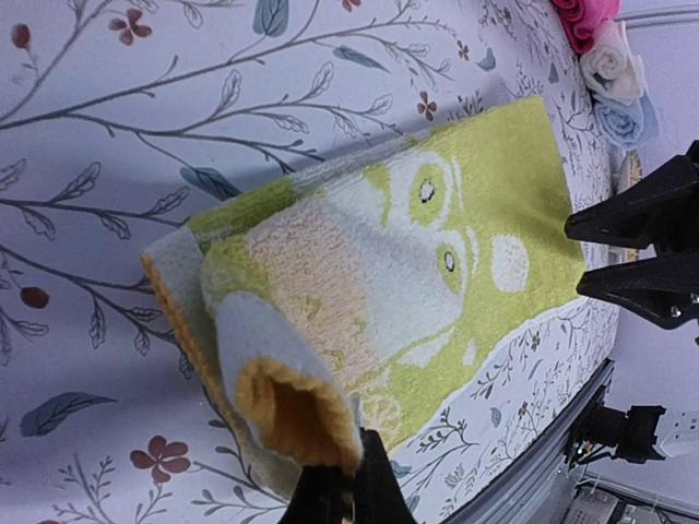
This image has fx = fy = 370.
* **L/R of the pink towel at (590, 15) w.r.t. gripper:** right
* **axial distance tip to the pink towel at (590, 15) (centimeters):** 28.7
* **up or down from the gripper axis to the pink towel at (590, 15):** up
